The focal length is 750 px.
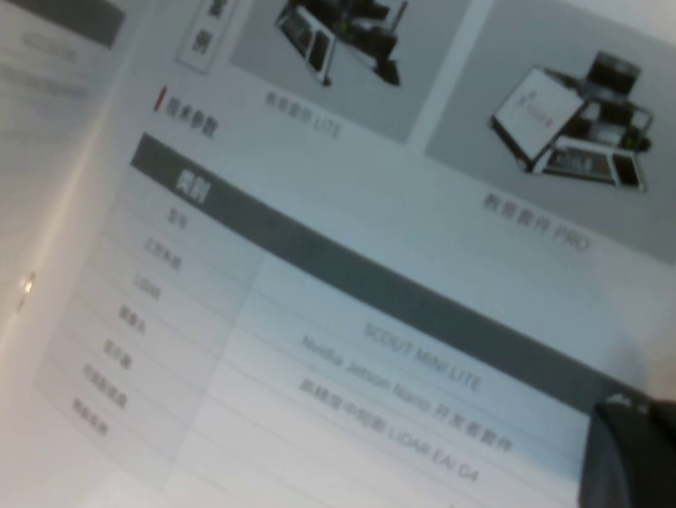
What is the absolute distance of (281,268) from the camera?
139 millimetres

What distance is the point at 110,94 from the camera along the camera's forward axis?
164mm

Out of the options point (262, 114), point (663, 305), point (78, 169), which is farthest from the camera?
point (78, 169)

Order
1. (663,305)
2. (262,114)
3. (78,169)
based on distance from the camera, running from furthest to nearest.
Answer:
(78,169)
(262,114)
(663,305)

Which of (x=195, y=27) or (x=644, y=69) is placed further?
(x=195, y=27)

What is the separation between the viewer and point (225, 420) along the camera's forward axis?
0.467 ft

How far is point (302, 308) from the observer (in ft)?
0.449

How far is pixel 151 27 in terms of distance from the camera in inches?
6.20

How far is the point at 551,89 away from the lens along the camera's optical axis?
0.124 m

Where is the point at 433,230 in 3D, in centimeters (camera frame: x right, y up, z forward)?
(1.6, 0.4, 12.9)

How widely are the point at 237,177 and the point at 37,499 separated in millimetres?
84

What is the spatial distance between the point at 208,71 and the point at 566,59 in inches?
2.66

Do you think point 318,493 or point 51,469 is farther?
point 51,469

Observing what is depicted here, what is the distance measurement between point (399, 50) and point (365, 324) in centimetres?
4.9

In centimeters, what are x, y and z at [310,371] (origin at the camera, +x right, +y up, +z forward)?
(-0.5, -2.1, 13.6)

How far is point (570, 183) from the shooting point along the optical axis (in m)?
0.122

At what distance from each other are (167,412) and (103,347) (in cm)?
2.1

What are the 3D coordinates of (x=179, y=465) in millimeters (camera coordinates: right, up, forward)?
(-31, -41, 146)

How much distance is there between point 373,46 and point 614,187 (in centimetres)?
4.8

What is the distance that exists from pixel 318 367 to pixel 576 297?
4.7 centimetres

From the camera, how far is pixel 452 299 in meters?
0.127

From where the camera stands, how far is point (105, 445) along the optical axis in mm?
155
